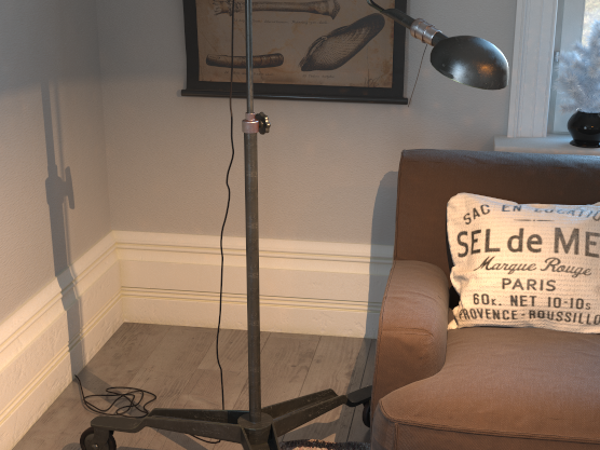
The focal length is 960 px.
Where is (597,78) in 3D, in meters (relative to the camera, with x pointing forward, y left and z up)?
(3.03, -0.95, 0.47)

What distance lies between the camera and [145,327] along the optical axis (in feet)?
11.9

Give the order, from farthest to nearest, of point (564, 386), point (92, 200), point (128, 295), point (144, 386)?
1. point (128, 295)
2. point (92, 200)
3. point (144, 386)
4. point (564, 386)

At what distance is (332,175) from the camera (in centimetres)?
341

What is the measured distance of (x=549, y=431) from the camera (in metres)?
2.13

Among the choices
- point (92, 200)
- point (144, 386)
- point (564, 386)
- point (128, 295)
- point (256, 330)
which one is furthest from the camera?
point (128, 295)

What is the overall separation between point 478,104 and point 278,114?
694mm

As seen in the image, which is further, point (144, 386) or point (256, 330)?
point (144, 386)

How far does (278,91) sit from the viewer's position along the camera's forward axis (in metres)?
3.32

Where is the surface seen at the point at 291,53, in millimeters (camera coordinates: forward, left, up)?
(3274, 26, 583)

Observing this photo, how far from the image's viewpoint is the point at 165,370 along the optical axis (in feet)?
10.8

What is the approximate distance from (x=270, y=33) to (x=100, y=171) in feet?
2.61

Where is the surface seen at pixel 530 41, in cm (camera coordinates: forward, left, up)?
(314, -76, 60)

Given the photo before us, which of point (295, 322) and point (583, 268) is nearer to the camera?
point (583, 268)

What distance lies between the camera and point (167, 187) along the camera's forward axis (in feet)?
11.6

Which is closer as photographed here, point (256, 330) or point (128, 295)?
point (256, 330)

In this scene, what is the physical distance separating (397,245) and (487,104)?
2.42 feet

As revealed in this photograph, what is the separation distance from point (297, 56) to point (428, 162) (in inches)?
29.8

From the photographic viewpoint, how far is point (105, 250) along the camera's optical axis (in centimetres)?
349

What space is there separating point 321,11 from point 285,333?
1181mm

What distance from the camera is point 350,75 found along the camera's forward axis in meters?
3.26

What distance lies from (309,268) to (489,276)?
1.07 metres

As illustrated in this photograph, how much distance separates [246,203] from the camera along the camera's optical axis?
2.34 metres
